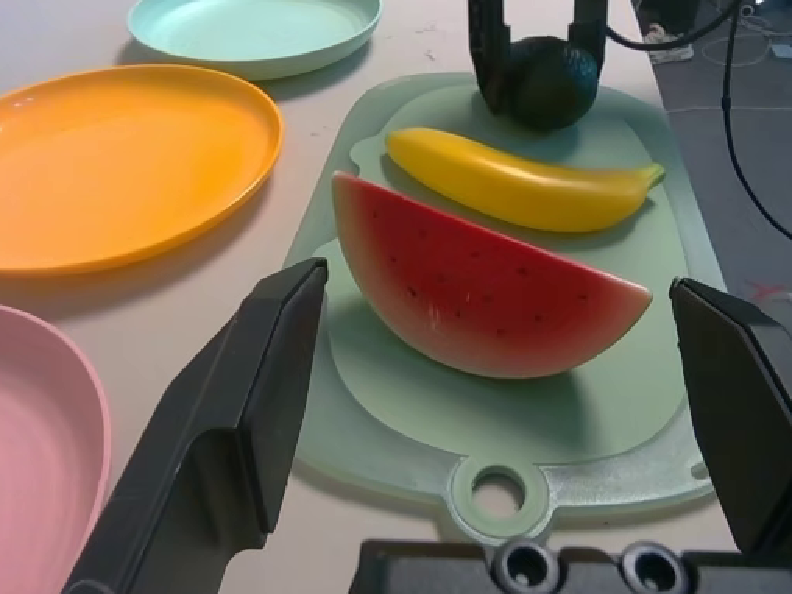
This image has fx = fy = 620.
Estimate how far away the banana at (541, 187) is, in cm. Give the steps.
Physical span ~ 13.8 cm
Edges: (400, 165), (642, 204)
Span in pixels = sqrt((642 - 400)**2 + (204 - 165)**2) = 245 px
Depth = focal length * physical span / span in pixels = 620 * 13.8 / 245 = 34.9 cm
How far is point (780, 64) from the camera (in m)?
2.26
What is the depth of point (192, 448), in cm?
7.6
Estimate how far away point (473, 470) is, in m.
0.23
